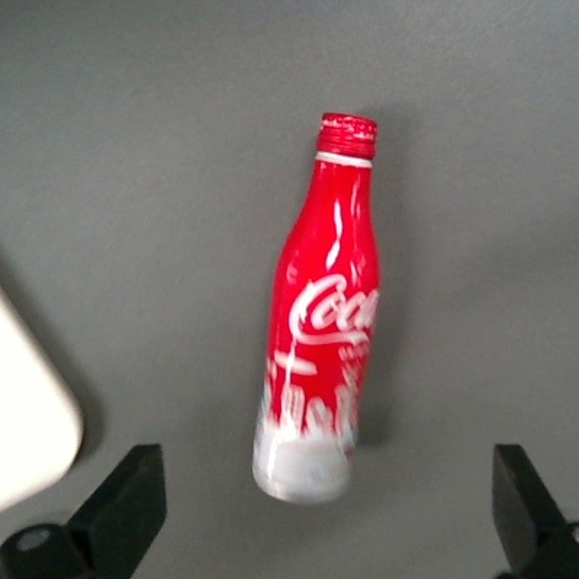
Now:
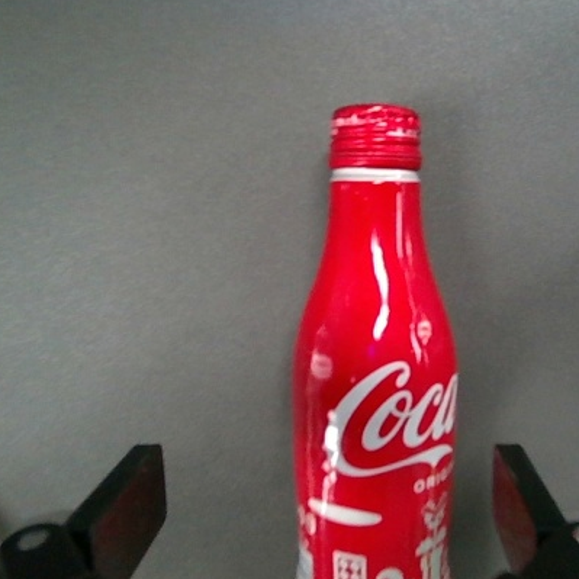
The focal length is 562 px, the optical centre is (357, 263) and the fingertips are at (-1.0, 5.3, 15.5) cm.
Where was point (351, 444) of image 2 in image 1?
[304, 322]
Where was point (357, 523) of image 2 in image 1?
[302, 371]
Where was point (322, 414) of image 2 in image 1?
[289, 302]
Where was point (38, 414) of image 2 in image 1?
[98, 284]
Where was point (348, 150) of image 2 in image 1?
[329, 141]
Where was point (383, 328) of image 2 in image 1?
[335, 258]
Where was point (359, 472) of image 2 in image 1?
[307, 341]
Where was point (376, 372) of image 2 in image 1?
[325, 281]
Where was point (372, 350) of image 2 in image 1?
[324, 268]
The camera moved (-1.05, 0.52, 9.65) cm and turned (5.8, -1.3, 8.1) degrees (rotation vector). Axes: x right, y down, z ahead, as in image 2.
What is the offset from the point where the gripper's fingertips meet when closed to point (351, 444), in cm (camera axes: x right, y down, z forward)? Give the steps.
Match in image 1: (304, 322)
Lens distortion: small
With the camera's turn undone = (304, 322) rotated by (-5.8, 1.3, -8.1) degrees = (329, 386)
Disparity in y = 386 - 444 = -58 px
Pixels from centre = 386 - 263 = 123 px
Depth = (focal length · move down - pixels from centre · move ahead) / disparity = (562 · 0.52 - 123 · 9.65) / (-58) = (292.24 - 1186.95) / (-58) = -894.71 / (-58) = 15.4 cm
Right of the camera = (x - centre x) · depth / focal length = (351 - 357) · 15.4 / 562 = -0.2 cm
Down from the camera = (y - centre y) · depth / focal length = (444 - 263) · 15.4 / 562 = 5.0 cm
Offset = (right, down, depth) - fingertips = (-0.2, 5.0, 15.4) - (-1.0, 5.3, 15.5) = (0.8, -0.3, -0.1) cm
Would the fingertips close on that exact spot? yes
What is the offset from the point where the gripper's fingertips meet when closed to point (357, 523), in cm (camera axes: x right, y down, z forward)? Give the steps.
Match in image 1: (302, 371)
Lens distortion: small
With the camera's turn undone = (302, 371) rotated by (-5.8, 1.3, -8.1) degrees = (334, 437)
Disparity in y = 437 - 523 = -86 px
Pixels from centre = 437 - 263 = 174 px
Depth = (focal length · move down - pixels from centre · move ahead) / disparity = (562 · 0.52 - 174 · 9.65) / (-86) = (292.24 - 1679.1) / (-86) = -1386.86 / (-86) = 16.1 cm
Right of the camera = (x - centre x) · depth / focal length = (357 - 357) · 16.1 / 562 = 0.0 cm
Down from the camera = (y - centre y) · depth / focal length = (523 - 263) · 16.1 / 562 = 7.4 cm
Offset = (right, down, depth) - fingertips = (0.0, 7.4, 16.1) - (-1.0, 5.3, 15.5) = (1.0, 2.1, 0.6) cm
Would the fingertips close on that exact spot? no
